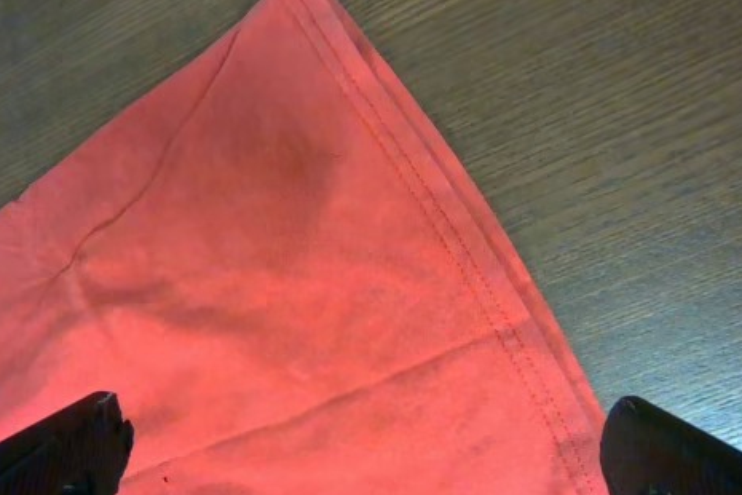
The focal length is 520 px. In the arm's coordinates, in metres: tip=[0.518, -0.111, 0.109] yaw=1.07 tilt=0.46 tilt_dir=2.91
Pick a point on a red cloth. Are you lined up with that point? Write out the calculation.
Red cloth: at (252, 270)
Going straight down, the gripper lands at: (402, 324)
Offset right in the picture ~ -0.062 m
Offset up in the picture ~ 0.021 m
Picture right, in the arm's axes = (cos(yaw), sin(yaw)) = (cos(1.07), sin(1.07)) = (0.480, 0.877)
Picture up, in the arm's axes = (-sin(yaw), cos(yaw)) = (-0.877, 0.480)
Move = offset right * picture right + offset up * picture up = -0.062 * (0.480, 0.877) + 0.021 * (-0.877, 0.480) = (-0.048, -0.044) m
Goal = tip + move = (0.518, -0.111) + (-0.048, -0.044) = (0.470, -0.155) m
Length of the move = sqrt((-0.048)**2 + (-0.044)**2) = 0.065 m
Lined up (within 0.02 m)? 0.065 >= 0.02, so no
